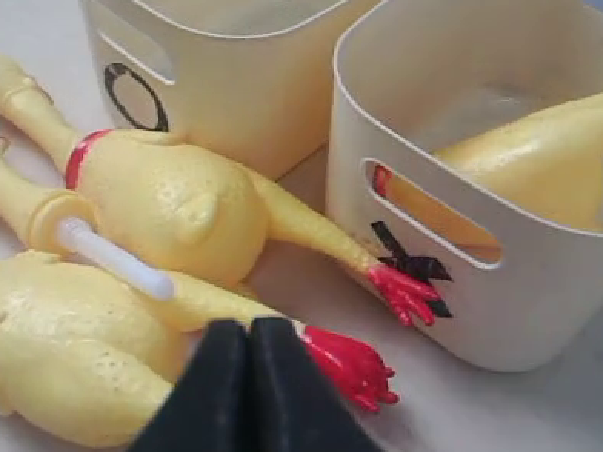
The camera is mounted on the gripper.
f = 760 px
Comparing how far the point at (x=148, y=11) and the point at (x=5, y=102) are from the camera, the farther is the point at (x=5, y=102).
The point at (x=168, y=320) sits 36.7cm from the camera.
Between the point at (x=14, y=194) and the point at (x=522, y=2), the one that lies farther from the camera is the point at (x=522, y=2).
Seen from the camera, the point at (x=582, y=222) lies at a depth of 43.3cm.
